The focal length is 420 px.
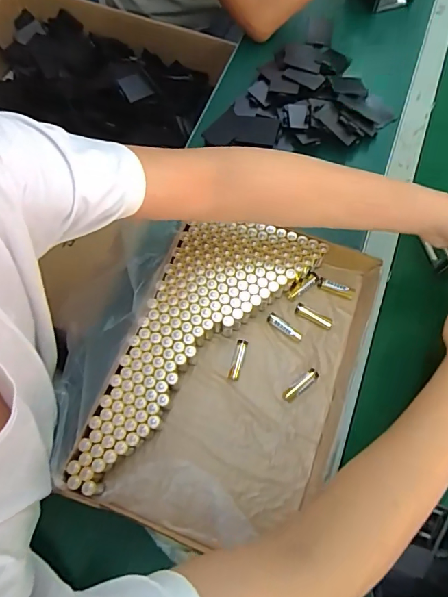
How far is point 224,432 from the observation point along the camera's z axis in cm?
49.2

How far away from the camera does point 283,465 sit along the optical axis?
1.599 ft

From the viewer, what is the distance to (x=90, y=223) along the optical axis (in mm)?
366

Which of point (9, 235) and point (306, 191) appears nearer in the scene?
point (9, 235)

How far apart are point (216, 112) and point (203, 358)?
40.6cm

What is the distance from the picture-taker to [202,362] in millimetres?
527

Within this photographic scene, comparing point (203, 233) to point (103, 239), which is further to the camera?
point (103, 239)

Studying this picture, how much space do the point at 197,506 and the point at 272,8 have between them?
73.5cm

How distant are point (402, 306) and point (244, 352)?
11.49 inches

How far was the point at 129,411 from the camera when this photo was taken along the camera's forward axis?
46.0 centimetres

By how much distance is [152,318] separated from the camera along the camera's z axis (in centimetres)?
49.8

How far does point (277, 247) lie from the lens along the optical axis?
1.754ft

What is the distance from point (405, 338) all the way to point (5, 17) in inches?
38.74

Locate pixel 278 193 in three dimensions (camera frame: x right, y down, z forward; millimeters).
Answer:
(56, -109, 438)

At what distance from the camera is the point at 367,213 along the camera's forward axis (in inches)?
18.13

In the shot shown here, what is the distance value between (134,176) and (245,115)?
382 millimetres

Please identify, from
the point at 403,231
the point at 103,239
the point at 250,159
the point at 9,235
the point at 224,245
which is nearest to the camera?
the point at 9,235

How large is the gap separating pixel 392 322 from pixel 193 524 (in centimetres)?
41.1

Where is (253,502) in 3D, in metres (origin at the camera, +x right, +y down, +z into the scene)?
(0.032, 0.227, 0.471)

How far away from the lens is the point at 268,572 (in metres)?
0.302

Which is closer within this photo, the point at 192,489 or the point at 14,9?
the point at 192,489

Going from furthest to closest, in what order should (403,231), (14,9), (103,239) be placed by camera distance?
(14,9), (103,239), (403,231)

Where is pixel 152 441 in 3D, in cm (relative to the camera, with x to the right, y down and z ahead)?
(-8.3, 16.6, 49.2)
